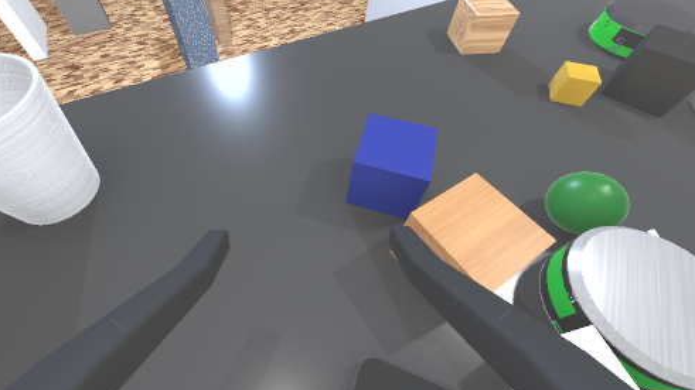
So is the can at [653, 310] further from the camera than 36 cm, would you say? No
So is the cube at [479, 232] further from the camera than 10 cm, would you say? Yes
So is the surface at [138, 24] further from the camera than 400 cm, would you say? No
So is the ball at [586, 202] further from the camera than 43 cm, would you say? No
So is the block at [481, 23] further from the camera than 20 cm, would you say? Yes
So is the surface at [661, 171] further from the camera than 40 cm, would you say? No
